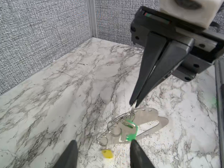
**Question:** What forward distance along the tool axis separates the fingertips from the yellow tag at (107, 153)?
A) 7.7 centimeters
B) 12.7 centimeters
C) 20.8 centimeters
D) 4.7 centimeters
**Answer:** B

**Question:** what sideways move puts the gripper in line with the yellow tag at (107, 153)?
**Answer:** 1.5 centimeters right

